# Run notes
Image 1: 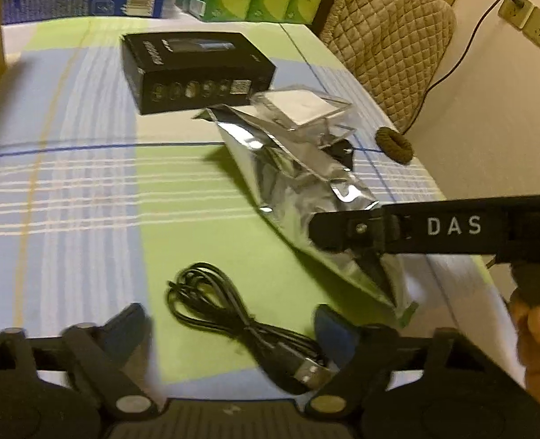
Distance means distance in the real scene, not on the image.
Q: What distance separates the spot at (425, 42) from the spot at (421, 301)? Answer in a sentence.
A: A string stretched from the spot at (425, 42) to the spot at (421, 301) would measure 746 mm.
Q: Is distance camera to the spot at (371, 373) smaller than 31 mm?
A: no
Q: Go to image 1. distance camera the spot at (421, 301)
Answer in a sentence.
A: From where the picture was taken, the spot at (421, 301) is about 234 mm away.
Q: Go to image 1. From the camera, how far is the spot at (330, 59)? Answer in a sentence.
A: Looking through the camera, the spot at (330, 59) is about 462 mm away.
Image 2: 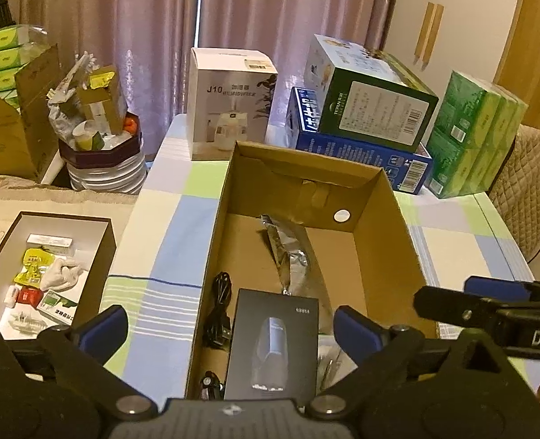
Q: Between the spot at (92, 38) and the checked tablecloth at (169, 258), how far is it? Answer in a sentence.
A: The distance separating the checked tablecloth at (169, 258) and the spot at (92, 38) is roughly 1405 mm.
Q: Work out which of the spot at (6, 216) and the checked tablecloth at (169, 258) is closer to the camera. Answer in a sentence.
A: Of the two, the spot at (6, 216) and the checked tablecloth at (169, 258), the one nearest the camera is the checked tablecloth at (169, 258).
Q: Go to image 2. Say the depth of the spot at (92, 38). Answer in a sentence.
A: The z-distance from the camera to the spot at (92, 38) is 1239 mm.
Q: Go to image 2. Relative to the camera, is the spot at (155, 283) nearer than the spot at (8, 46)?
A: yes
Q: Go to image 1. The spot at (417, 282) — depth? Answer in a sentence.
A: The camera depth at the spot at (417, 282) is 246 mm.
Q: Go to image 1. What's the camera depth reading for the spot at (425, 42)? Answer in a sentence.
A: The spot at (425, 42) sits 693 mm from the camera.
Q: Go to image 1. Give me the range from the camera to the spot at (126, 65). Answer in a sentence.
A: The range from the camera to the spot at (126, 65) is 256 mm.
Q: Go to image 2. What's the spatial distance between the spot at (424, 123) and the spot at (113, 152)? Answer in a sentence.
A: The distance separating the spot at (424, 123) and the spot at (113, 152) is roughly 893 mm.
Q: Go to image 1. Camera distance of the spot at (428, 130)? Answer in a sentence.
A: The depth of the spot at (428, 130) is 860 mm.
